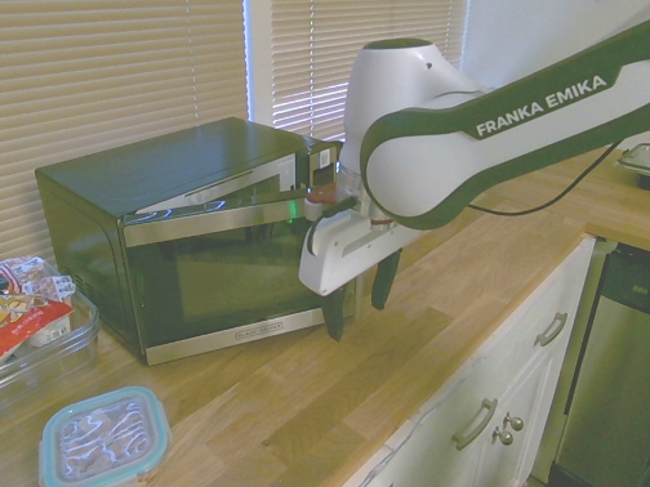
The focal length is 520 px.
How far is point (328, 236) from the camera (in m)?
0.518
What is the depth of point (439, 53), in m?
0.480
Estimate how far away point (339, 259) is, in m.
0.541
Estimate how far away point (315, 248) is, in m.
0.526
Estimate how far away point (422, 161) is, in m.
0.382
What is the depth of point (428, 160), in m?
0.380
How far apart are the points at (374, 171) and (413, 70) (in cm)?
12.3
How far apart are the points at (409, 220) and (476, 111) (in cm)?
10.1
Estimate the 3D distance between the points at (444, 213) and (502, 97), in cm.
9.6
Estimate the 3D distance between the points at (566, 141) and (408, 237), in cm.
31.6
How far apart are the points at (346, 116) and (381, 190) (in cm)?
13.7
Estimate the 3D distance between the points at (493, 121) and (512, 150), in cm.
2.4
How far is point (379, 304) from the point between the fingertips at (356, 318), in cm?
4.0
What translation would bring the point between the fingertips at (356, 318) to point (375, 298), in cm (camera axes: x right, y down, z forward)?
2.8, -2.3, 2.0
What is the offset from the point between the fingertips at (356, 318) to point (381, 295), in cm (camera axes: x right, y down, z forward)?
3.3, -2.8, 1.2
